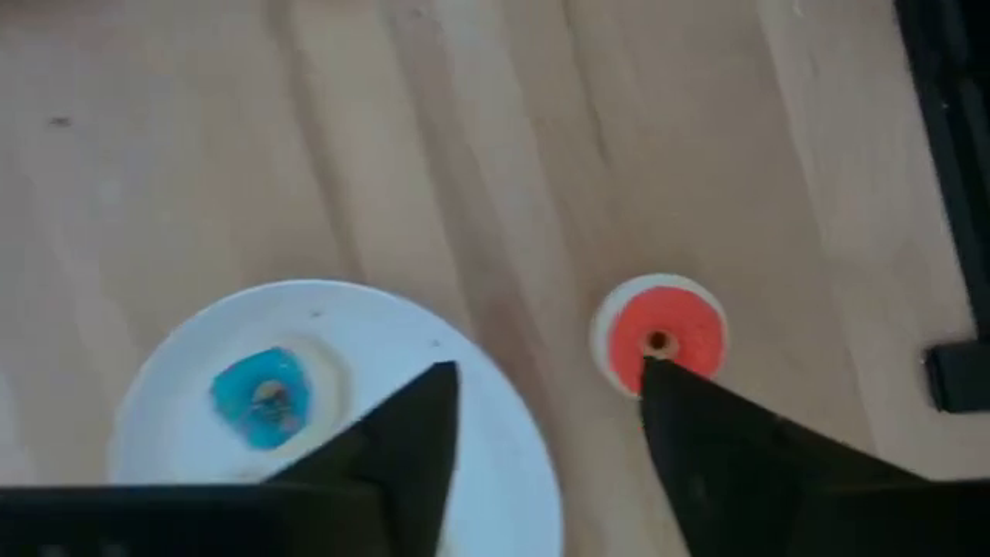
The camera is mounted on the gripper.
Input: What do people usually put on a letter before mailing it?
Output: A postage stamp
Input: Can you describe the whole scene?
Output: The view looks down on a light wooden surface, with two dark gripper fingers reaching in from the bottom. A round white plate at the lower left holds a small item with a blue top, and a round item with a red top and a hole in its middle sits on the wood to the right of the plate. Part of a black object runs along the right edge.
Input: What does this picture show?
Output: A dark two-fingered gripper is above a wooden surface, with a small red-topped ring-shaped item on the wood and a blue-topped one on a white plate.
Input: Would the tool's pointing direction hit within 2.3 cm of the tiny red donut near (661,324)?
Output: No
